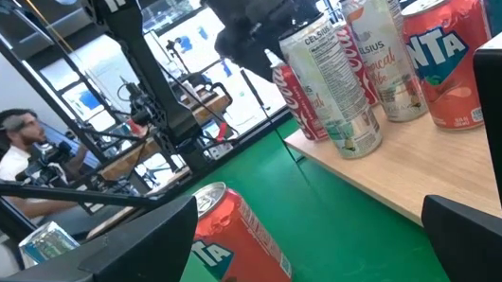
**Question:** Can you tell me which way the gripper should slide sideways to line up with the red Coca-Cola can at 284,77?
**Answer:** Left.

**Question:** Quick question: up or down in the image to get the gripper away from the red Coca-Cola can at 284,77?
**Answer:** Down.

